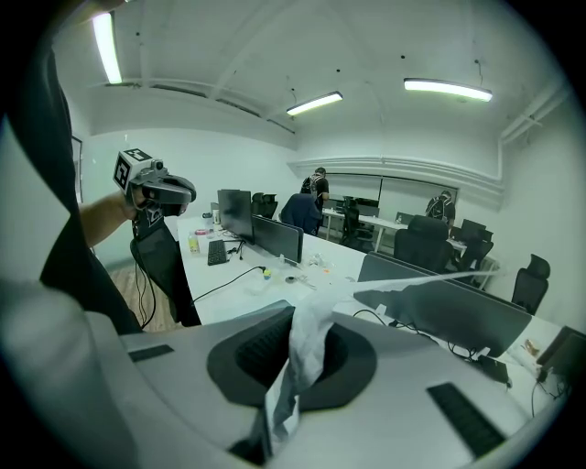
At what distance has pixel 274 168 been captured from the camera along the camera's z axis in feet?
12.08

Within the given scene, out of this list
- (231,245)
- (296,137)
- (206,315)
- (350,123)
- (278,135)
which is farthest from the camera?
(296,137)

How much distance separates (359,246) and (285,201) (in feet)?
9.33

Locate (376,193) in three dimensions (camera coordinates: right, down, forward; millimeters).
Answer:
(2075, -1085, 3176)

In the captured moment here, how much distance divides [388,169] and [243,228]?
343.2 centimetres

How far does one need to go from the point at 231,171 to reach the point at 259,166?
81.2 centimetres

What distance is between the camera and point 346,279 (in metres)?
0.75

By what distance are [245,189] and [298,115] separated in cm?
288.5

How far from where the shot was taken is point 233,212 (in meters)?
1.02

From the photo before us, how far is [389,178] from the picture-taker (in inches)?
112.57

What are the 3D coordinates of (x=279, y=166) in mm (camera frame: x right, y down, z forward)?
(-474, -2055, 3803)

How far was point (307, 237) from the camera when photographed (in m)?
1.46

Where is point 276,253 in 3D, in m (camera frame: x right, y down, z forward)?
(-0.134, 0.123, 0.973)

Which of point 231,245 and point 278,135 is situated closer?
point 231,245

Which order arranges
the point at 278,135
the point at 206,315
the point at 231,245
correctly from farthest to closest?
the point at 278,135
the point at 231,245
the point at 206,315

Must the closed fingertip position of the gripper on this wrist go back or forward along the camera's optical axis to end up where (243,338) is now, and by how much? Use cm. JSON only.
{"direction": "back", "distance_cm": 5.3}

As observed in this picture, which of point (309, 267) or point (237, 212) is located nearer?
point (309, 267)

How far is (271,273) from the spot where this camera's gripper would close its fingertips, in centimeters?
68.1

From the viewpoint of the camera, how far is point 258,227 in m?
1.06

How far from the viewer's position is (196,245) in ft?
2.84

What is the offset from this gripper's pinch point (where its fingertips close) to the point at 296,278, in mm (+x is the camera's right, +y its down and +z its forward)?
(9, 192, 661)

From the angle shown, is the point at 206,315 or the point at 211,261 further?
the point at 211,261

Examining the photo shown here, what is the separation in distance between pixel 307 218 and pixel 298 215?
123 millimetres

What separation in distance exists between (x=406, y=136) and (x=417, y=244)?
2.82m

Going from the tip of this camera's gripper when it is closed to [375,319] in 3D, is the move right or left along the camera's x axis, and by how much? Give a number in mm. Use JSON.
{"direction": "right", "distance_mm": 352}

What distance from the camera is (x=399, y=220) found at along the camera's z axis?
2.68 meters

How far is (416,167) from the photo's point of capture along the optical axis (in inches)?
80.82
